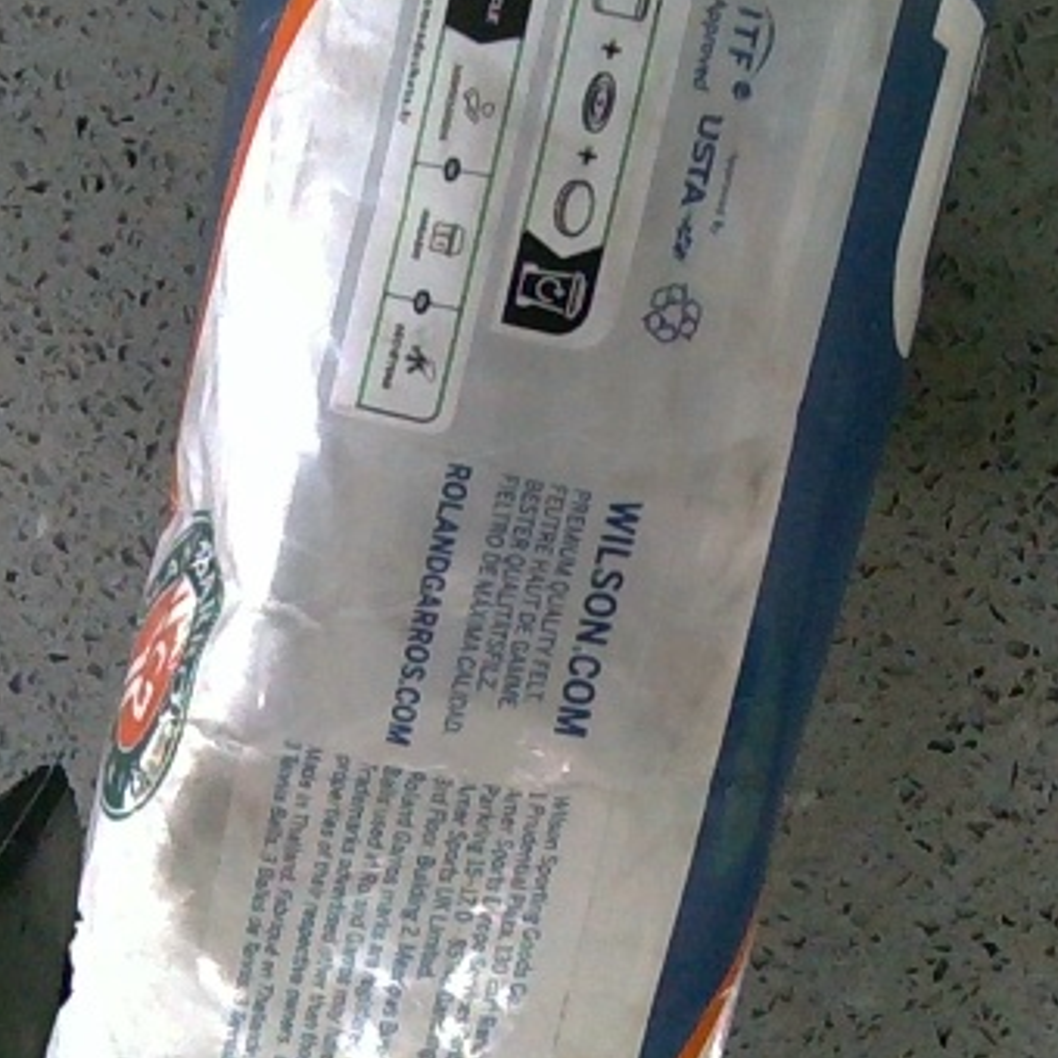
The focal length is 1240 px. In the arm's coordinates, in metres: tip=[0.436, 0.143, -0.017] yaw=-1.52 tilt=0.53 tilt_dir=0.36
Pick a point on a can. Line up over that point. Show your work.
Can: at (611, 51)
Spot straight below the gripper: (568, 809)
Offset right in the picture ≈ 0.003 m
Offset up in the picture ≈ 0.058 m
Picture right, in the arm's axes = (cos(yaw), sin(yaw)) = (cos(-1.52), sin(-1.52)) = (0.051, -0.999)
Picture up, in the arm's axes = (-sin(yaw), cos(yaw)) = (0.999, 0.051)
Move = offset right × picture right + offset up × picture up = 0.003 × (0.051, -0.999) + 0.058 × (0.999, 0.051) = (0.058, 0.000) m
New position = tip + move = (0.436, 0.143) + (0.058, 0.000) = (0.494, 0.143) m
Distance to move = √(0.058² + 0.000²) = 0.058 m
Already lined up (within 0.02 m)? 0.058 ≥ 0.02, so no
